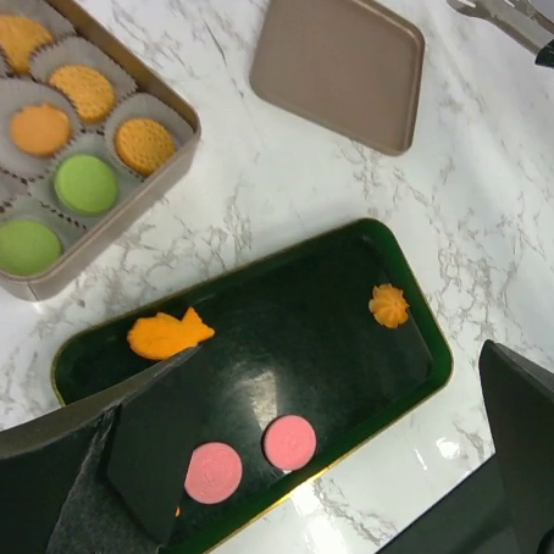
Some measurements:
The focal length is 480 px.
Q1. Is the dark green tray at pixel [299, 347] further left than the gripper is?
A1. Yes.

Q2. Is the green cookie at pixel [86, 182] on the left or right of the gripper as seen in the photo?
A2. Left.

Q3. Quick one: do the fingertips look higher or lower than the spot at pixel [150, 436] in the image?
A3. Higher.

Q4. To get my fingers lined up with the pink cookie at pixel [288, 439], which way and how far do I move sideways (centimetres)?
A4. Left: 4.6 cm.

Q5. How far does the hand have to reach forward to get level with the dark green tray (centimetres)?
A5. 15.4 cm.

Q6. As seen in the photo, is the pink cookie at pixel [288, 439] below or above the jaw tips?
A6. Below.

